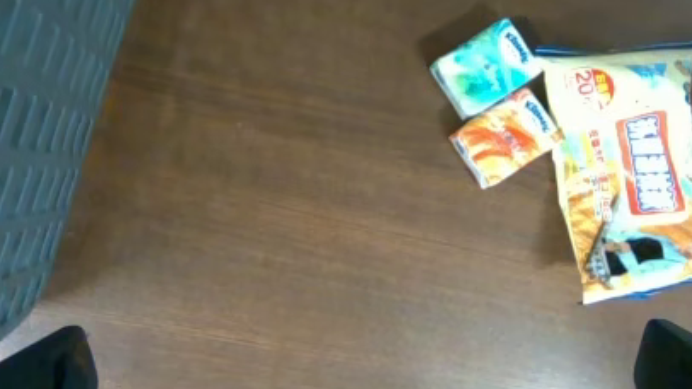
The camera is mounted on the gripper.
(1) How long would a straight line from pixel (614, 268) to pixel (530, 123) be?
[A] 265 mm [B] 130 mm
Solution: [B]
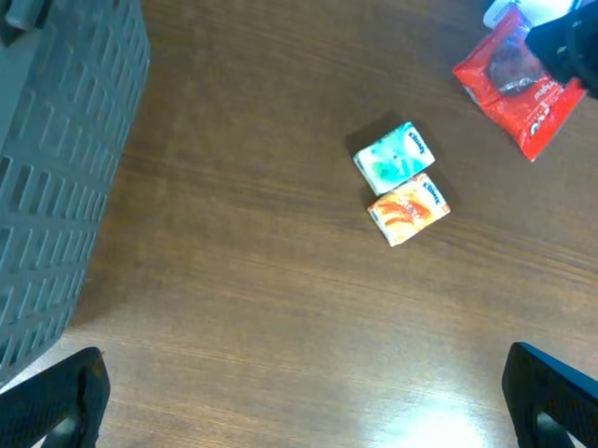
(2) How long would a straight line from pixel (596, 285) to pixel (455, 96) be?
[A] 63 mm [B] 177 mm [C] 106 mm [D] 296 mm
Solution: [D]
